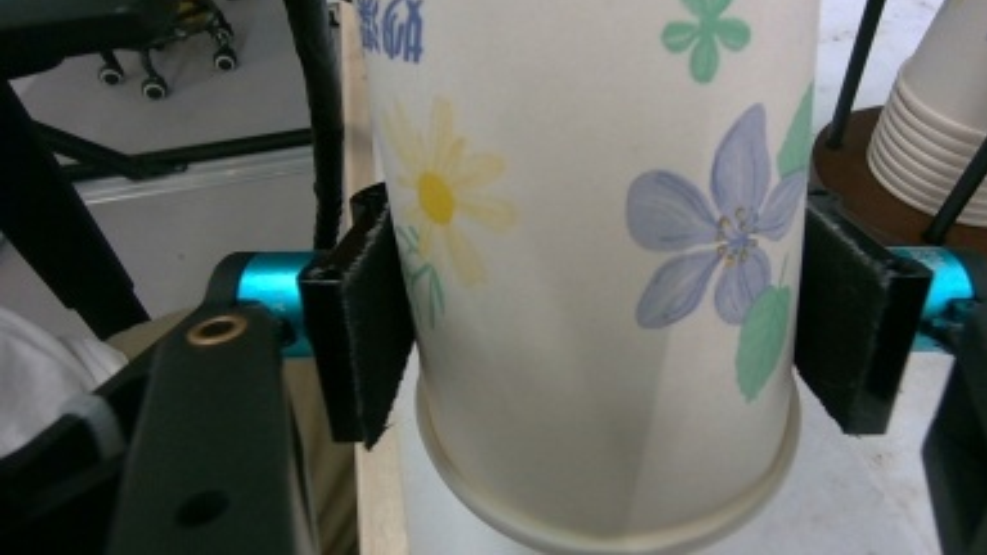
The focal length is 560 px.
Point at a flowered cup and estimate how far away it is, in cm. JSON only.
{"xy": [592, 65], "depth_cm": 5.8}
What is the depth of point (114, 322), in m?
0.493
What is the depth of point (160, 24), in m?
0.343
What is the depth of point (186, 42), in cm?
196.2
